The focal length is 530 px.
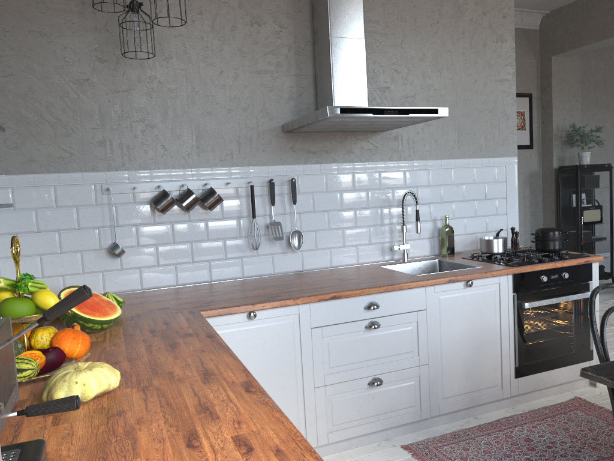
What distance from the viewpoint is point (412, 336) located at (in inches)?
112

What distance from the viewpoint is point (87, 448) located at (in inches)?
43.9

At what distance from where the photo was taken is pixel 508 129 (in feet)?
12.9

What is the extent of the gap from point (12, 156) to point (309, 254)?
1698 mm

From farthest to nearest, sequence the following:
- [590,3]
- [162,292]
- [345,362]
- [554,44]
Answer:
[554,44] → [590,3] → [162,292] → [345,362]

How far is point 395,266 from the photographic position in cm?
342

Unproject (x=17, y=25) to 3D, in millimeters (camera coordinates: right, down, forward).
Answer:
(-1581, -1035, 2684)

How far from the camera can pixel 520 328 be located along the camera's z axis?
10.2 feet

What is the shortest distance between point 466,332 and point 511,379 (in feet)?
1.47

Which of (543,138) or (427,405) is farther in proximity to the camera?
(543,138)

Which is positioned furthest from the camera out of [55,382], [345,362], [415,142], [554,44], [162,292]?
[554,44]

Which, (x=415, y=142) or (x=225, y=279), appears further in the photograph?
(x=415, y=142)

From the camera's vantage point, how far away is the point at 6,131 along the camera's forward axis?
2.69m

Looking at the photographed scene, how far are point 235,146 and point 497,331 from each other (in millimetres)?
1875

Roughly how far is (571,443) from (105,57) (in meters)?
3.16

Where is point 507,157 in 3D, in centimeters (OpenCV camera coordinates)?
(130, -53, 389)

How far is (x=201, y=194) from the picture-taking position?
3.05 m

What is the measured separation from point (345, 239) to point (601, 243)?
4.21m

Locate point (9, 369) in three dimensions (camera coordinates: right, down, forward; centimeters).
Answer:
(-80, 35, 133)

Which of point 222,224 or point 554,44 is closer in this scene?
point 222,224

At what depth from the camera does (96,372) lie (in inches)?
54.1

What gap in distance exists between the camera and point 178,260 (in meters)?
3.02

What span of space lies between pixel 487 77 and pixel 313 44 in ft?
4.41
